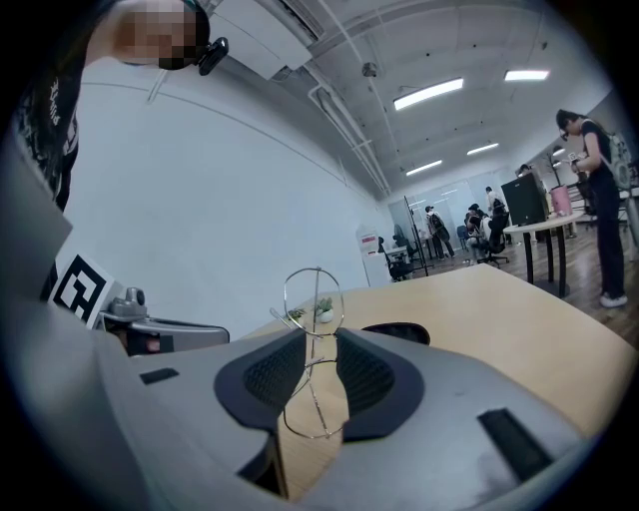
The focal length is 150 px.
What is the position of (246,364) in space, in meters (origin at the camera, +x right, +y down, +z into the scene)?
(-0.029, 0.045, 0.048)

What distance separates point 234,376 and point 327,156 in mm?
2734

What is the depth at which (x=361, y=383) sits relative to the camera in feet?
0.237

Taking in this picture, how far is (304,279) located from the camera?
1.050 meters

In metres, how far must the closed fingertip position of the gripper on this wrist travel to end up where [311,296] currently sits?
0.994

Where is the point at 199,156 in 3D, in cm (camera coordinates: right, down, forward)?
(-65.2, -51.6, 59.8)

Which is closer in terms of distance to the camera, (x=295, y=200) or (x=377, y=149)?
(x=295, y=200)

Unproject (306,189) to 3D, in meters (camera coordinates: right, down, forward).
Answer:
(-0.137, -0.606, 1.387)

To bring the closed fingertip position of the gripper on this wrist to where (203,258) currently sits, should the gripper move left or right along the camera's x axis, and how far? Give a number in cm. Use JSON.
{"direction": "left", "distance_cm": 49.9}

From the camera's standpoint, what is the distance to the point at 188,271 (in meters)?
0.491

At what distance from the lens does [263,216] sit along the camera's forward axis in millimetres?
896

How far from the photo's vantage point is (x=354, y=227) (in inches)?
88.81

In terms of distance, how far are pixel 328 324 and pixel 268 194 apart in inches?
35.27

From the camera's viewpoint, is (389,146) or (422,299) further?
(389,146)

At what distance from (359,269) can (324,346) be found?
1691 mm

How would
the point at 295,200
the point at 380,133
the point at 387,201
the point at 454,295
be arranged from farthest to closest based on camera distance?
the point at 387,201
the point at 380,133
the point at 295,200
the point at 454,295

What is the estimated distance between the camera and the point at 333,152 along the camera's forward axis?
2567mm

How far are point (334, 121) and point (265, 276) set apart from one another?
221.6cm

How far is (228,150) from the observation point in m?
0.760

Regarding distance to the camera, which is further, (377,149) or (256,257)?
(377,149)

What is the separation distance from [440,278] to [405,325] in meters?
0.474

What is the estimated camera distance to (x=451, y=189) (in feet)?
11.549

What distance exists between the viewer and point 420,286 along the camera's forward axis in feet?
1.931

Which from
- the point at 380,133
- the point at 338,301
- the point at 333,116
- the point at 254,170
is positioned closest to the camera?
the point at 338,301

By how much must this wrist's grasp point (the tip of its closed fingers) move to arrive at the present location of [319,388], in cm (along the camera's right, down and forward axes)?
(0.5, 20.5, 11.9)

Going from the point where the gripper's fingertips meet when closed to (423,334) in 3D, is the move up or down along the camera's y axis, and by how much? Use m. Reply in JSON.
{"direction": "down", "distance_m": 0.120}

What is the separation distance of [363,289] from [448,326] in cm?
56.1
